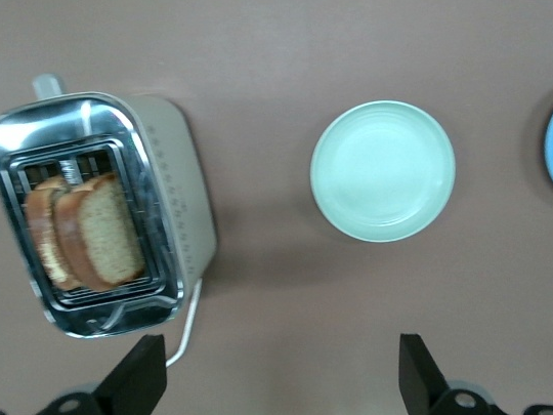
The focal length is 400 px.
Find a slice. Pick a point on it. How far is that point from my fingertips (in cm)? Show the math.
Where the fingertips would meet: pixel (284, 341), depth ≈ 16.4 cm
Slice: pixel (95, 231), depth ≈ 36.8 cm
Ahead = object depth - fingertip depth = 36.8 - 16.4 = 20.4 cm
Right of the fingertips ≈ -18.9 cm
Down from the fingertips ≈ -2.6 cm
Straight-line distance = √(ahead² + right² + down²) = √(20.4² + (-18.9)² + (-2.6)²) = 27.9 cm
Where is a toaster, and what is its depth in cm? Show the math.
Position in the image: (77, 136)
Edges: (70, 95), (151, 324)
Size in pixels = √((151 - 70)² + (324 - 95)²) = 243 px
Actual size ≈ 24.3 cm
Distance from the camera = focal length · actual size / size in pixels = 400 · 24.3 / 243 = 40.0 cm
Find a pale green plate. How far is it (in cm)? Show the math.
Position in the image: (382, 164)
Edges: (310, 171), (454, 171)
Size in pixels = 454 - 310 = 144 px
Actual size ≈ 20.2 cm
Distance from the camera = focal length · actual size / size in pixels = 400 · 20.2 / 144 = 56.1 cm
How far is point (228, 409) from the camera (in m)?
0.653
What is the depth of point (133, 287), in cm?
40.9
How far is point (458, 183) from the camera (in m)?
0.581
